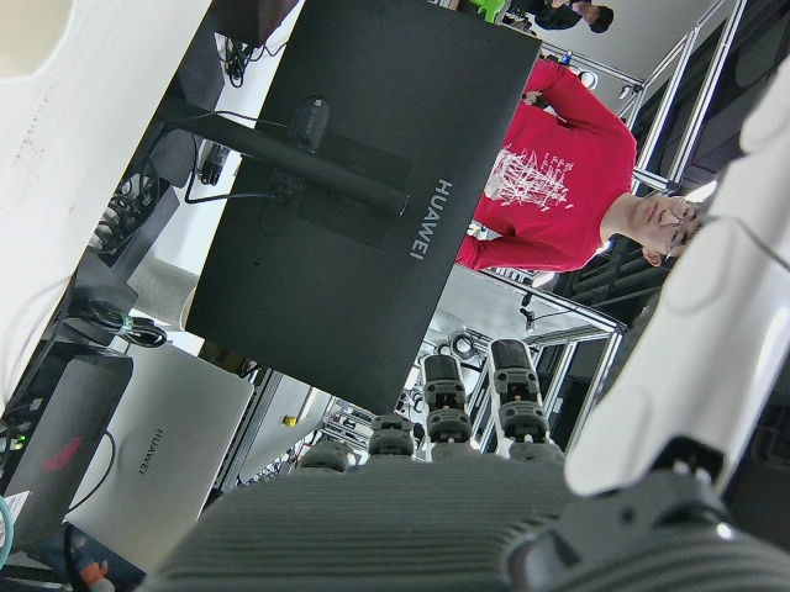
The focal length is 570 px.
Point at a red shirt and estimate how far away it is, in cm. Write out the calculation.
Location: (561, 172)
Endpoints: (524, 268), (594, 97)
Size in pixels = sqrt((594 - 524)^2 + (268 - 97)^2) = 185 px
True size ≈ 49.5 cm
Depth = focal length * true size / size in pixels = 570 * 49.5 / 185 = 152.5 cm
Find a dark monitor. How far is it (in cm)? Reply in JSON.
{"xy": [322, 283], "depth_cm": 75.7}
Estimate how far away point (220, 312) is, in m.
0.785
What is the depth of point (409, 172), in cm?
74.0
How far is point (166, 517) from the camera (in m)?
0.834
